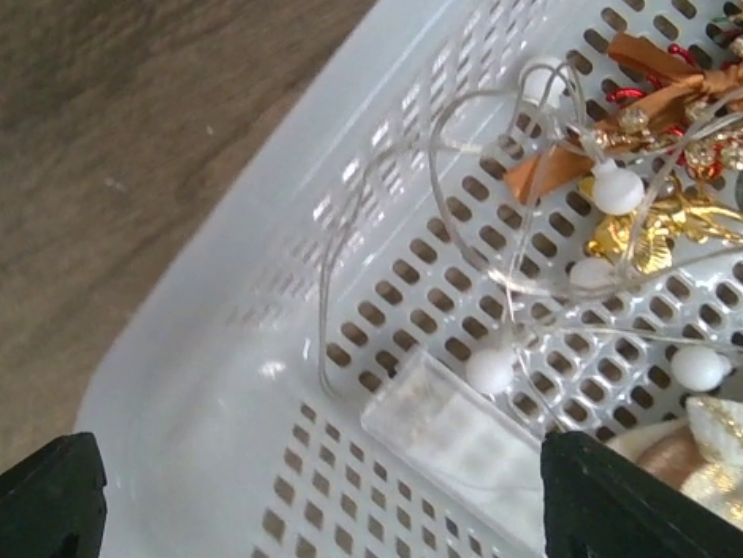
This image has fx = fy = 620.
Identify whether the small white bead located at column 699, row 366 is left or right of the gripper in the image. right
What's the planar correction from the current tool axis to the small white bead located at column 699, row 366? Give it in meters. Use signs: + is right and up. 0.132, -0.056
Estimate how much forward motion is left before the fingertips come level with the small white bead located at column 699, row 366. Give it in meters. 0.104
